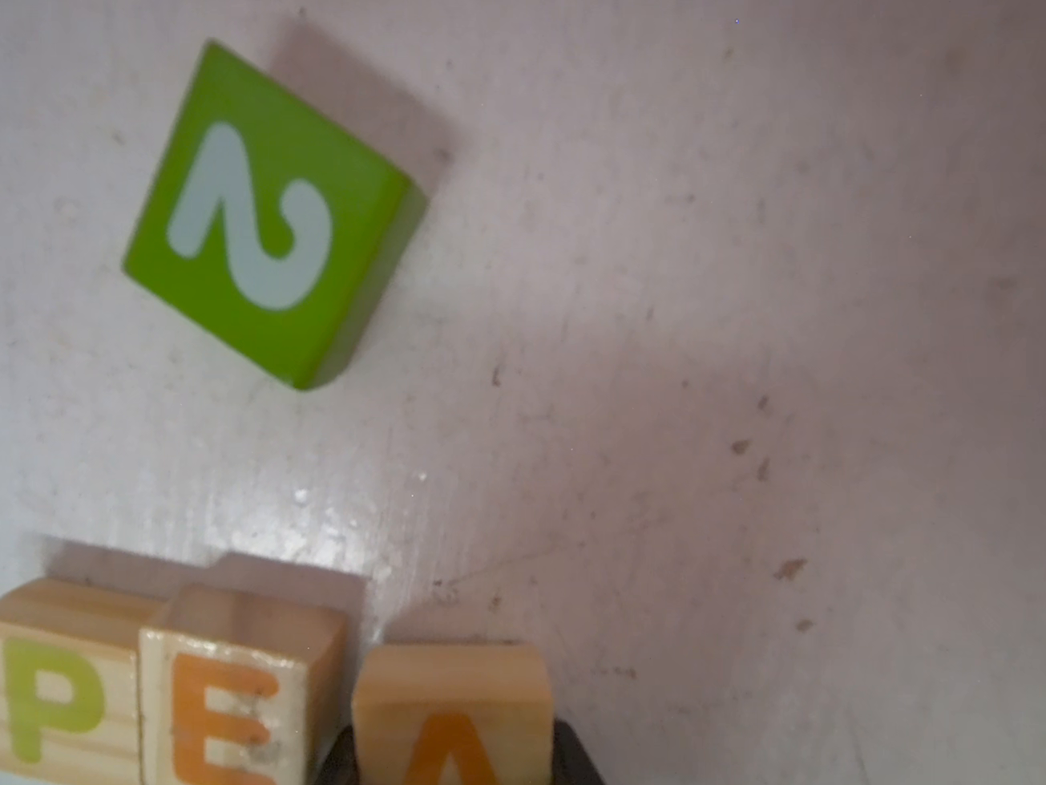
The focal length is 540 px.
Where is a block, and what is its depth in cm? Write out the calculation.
Location: (281, 215)
Edge pixels: (196, 321), (332, 122)
Size in pixels = √((332 − 196)² + (321 − 122)²) = 241 px
Actual size ≈ 3.1 cm
Distance = focal length × actual size ÷ size in pixels = 540 × 3.1 ÷ 241 = 6.9 cm
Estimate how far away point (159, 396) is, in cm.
9.3
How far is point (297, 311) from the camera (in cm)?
7.3
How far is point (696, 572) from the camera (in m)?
0.090
